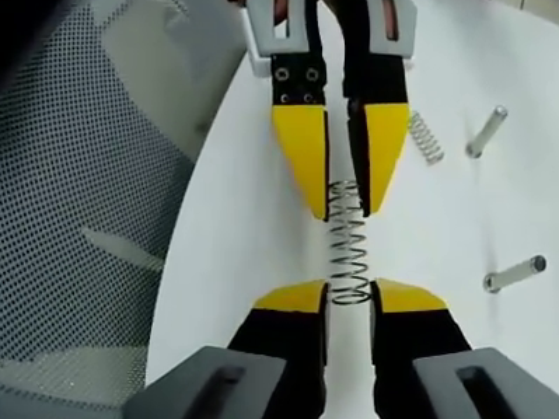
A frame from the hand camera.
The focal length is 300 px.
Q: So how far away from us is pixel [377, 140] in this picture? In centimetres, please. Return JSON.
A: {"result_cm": 11.5}
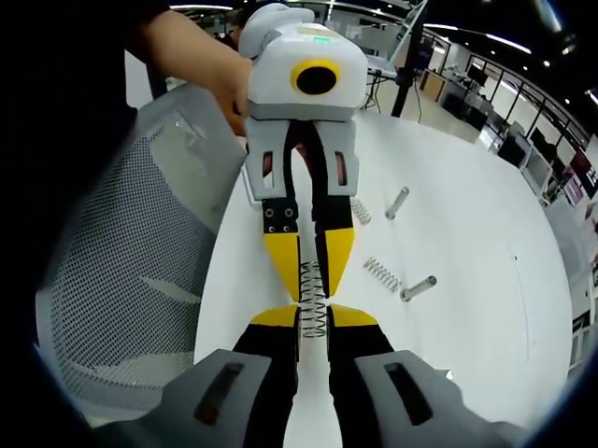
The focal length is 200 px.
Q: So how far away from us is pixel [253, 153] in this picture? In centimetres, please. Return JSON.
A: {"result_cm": 12.1}
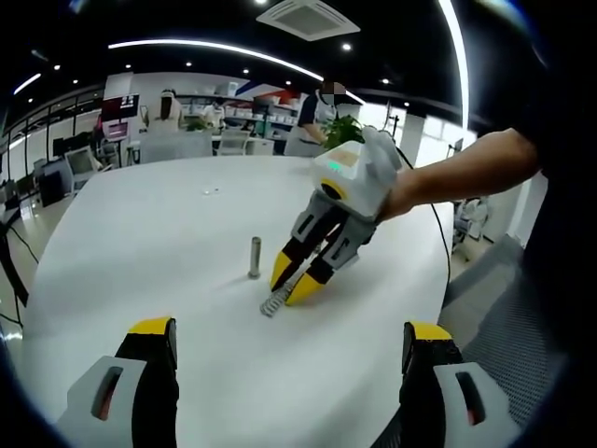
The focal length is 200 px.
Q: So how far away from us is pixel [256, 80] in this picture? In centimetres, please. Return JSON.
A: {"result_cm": 401.5}
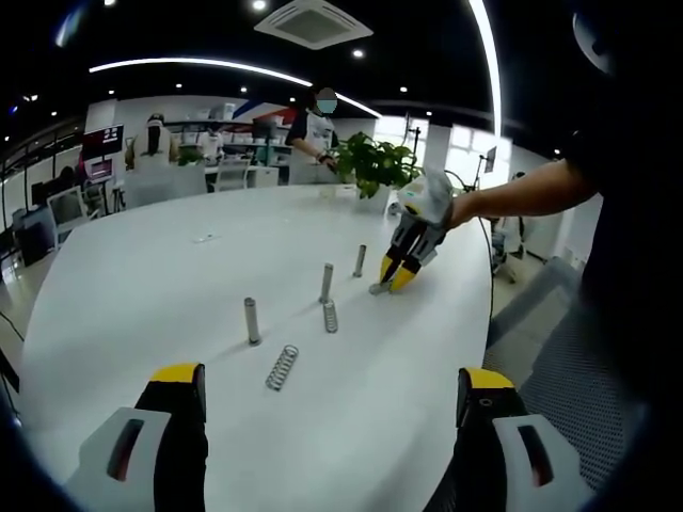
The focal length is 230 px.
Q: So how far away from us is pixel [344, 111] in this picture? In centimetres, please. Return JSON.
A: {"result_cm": 517.5}
